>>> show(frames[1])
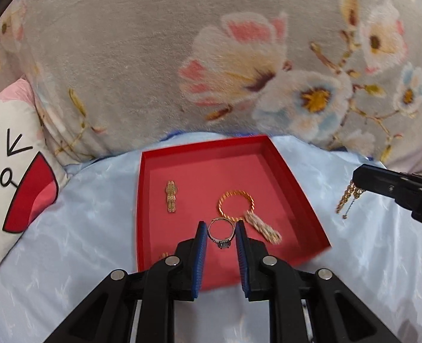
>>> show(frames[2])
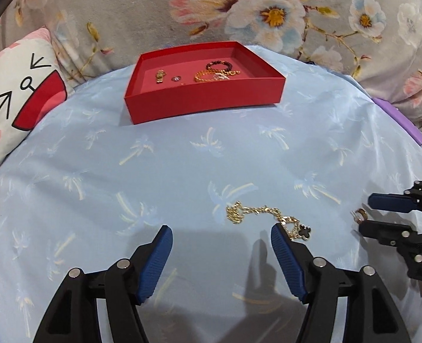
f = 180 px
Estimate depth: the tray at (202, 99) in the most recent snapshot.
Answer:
about 9.7 inches
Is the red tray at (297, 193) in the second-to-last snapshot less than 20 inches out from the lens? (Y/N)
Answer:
Y
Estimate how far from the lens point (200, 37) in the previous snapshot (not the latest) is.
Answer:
about 8.7 inches
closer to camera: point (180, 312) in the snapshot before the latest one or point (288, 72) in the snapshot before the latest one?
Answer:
point (180, 312) in the snapshot before the latest one
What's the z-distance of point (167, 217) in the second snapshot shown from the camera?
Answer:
about 5.7 inches
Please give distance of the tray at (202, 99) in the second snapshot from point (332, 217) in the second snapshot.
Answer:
about 8.6 inches
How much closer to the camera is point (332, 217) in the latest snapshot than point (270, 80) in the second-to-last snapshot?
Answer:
5.6 inches
